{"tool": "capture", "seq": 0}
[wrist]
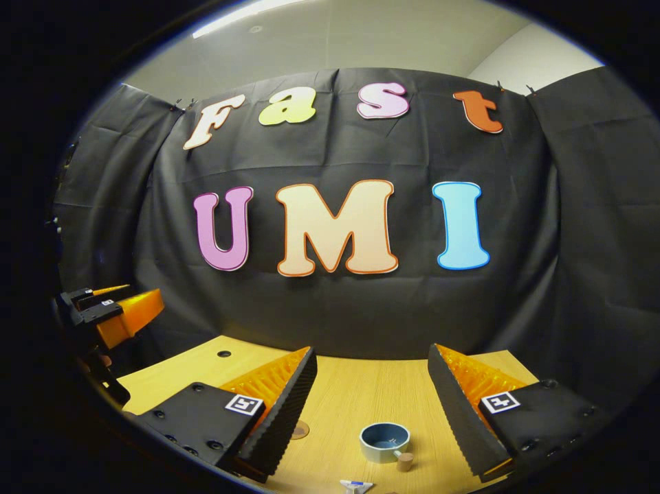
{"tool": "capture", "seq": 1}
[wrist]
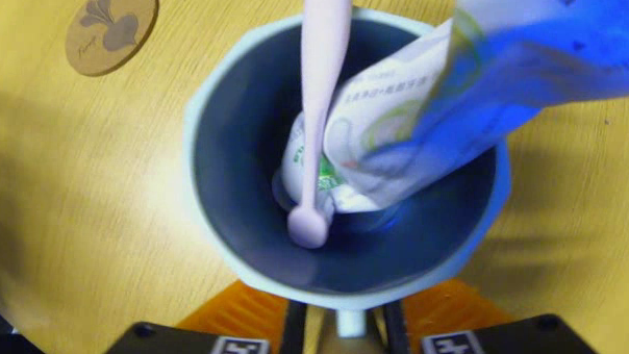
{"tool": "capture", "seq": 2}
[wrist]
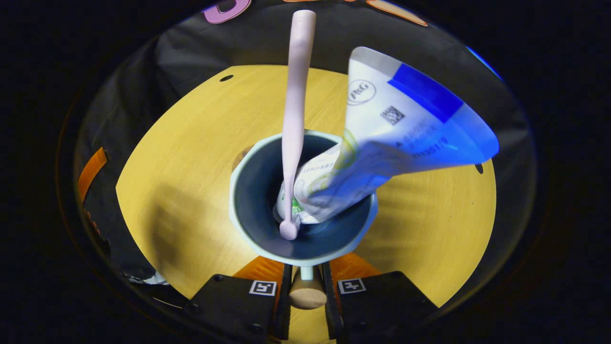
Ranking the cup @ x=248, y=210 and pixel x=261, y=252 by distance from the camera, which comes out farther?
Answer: The cup @ x=248, y=210 is the more distant one.
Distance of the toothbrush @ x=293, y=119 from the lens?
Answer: Roughly 7.9 cm from the viewpoint.
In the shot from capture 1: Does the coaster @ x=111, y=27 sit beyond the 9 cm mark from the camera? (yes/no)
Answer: yes
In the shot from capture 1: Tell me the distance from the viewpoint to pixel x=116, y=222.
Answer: Depth: 18.6 cm.
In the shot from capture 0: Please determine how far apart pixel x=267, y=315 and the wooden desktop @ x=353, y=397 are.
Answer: My estimate is 41.4 cm.
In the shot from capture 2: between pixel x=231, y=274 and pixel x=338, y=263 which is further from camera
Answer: Pixel x=231, y=274, it's more distant.
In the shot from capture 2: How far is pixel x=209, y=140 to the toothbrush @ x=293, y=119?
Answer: approx 22.1 cm
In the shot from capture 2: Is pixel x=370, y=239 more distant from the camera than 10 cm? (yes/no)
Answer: yes
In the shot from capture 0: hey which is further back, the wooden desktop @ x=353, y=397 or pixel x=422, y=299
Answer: Pixel x=422, y=299 lies farther out.
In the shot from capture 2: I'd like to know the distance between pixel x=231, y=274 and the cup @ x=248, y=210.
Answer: About 14.2 cm.
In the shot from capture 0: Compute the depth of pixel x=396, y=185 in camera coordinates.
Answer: Approximately 64.6 cm.
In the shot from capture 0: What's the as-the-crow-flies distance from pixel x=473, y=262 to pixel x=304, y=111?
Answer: Looks like 86.0 cm.
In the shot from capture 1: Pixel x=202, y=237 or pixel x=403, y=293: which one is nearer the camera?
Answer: Should be pixel x=403, y=293.
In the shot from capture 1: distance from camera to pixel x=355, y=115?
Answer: 7.6 cm from the camera.
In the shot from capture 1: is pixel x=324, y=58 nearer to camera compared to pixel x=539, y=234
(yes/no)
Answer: yes
